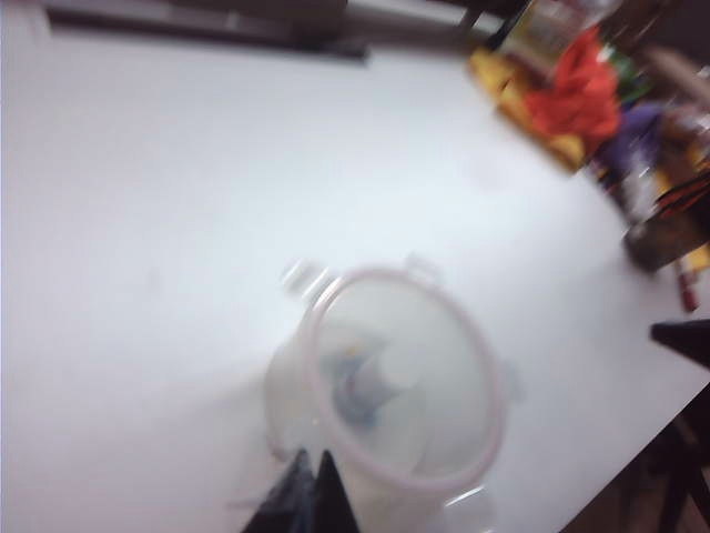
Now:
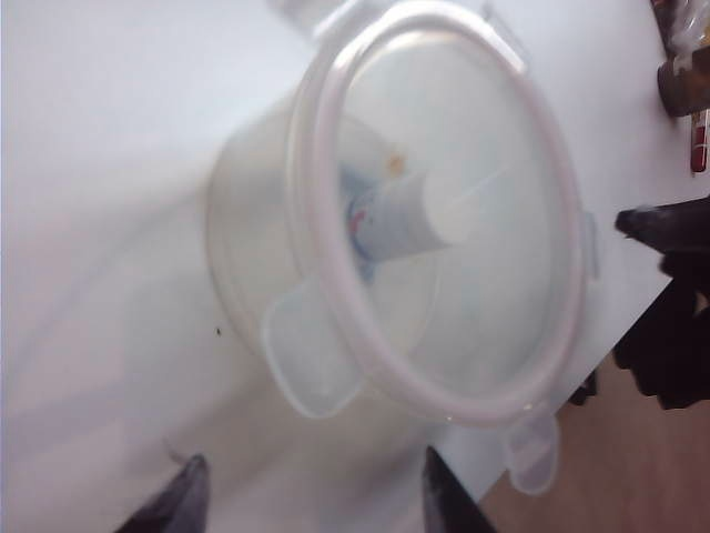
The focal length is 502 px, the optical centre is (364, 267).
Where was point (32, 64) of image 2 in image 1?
[178, 330]
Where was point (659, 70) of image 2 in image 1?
[624, 238]
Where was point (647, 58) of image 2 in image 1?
[609, 232]
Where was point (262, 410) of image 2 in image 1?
hidden
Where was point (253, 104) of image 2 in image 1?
[288, 328]
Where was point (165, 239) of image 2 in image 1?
[242, 410]
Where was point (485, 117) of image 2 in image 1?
[418, 313]
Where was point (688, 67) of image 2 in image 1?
[645, 232]
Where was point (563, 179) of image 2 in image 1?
[477, 341]
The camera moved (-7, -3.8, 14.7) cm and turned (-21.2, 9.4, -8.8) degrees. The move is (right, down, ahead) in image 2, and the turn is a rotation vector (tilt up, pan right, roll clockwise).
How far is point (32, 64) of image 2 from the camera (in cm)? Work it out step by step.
In image 1: (178, 330)
Lens distortion: small
With the camera's turn undone = (178, 330) rotated by (21.2, -9.4, 8.8) degrees = (75, 99)
Disparity in x = 75 − 32 = 43 px
Pixels from centre = 75 − 364 = -289 px
Depth = (focal length × move right − pixels from centre × move ahead) ÷ disparity = (502 × (-7) − (-289) × 14.7) ÷ 43 = (-3514 − (-4248.3)) ÷ 43 = 734.3 ÷ 43 = 17.1 cm
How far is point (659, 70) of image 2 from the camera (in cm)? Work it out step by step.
In image 1: (624, 238)
Lens distortion: small
With the camera's turn undone = (624, 238) rotated by (21.2, -9.4, 8.8) degrees = (558, 84)
Disparity in x = 558 − 659 = -101 px
Pixels from centre = 558 − 364 = 194 px
Depth = (focal length × move right − pixels from centre × move ahead) ÷ disparity = (502 × (-7) − 194 × 14.7) ÷ (-101) = (-3514 − 2851.8) ÷ (-101) = -6365.8 ÷ (-101) = 63.0 cm
